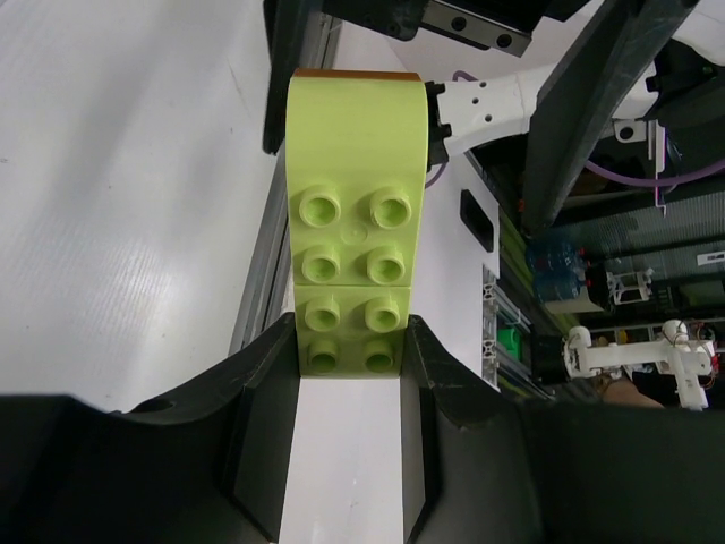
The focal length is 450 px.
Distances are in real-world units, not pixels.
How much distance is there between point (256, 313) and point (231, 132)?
0.577ft

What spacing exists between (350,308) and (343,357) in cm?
1.8

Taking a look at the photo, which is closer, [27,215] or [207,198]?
[27,215]

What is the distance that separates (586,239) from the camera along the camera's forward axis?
4.445 m

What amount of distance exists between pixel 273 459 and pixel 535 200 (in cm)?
11.4

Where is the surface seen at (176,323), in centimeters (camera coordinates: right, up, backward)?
(-14.5, -3.7, -34.6)

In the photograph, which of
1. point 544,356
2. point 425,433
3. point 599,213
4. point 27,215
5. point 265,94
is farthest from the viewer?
point 599,213

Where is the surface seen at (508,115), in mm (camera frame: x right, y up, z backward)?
(142, 157, -432)

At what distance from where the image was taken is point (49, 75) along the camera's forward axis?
0.299 meters

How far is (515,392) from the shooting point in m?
0.961

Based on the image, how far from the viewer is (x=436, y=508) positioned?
0.073m

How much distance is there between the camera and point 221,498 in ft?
0.222

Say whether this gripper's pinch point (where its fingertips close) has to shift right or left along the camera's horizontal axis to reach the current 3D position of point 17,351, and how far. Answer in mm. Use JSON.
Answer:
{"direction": "left", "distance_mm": 198}

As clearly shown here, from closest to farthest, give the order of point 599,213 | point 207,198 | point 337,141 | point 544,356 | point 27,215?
point 337,141
point 27,215
point 207,198
point 544,356
point 599,213

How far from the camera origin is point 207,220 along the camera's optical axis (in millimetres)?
387

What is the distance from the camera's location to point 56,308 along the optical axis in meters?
0.280

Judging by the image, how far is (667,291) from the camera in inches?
191.72

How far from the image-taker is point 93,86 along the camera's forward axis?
0.323 metres

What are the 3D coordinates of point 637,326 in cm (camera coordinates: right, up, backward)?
(345.2, -63.9, -554.5)

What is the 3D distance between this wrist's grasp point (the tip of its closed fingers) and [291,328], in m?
0.026

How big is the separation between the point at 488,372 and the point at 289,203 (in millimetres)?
813

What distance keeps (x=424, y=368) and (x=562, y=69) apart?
0.408ft

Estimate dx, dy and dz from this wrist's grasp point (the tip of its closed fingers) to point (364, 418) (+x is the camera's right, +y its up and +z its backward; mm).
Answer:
(8, -148, -363)

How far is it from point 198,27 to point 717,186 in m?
4.750

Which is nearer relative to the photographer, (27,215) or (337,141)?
(337,141)

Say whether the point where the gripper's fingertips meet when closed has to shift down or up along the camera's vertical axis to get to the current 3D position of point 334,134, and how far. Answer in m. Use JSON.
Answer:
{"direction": "up", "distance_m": 0.048}
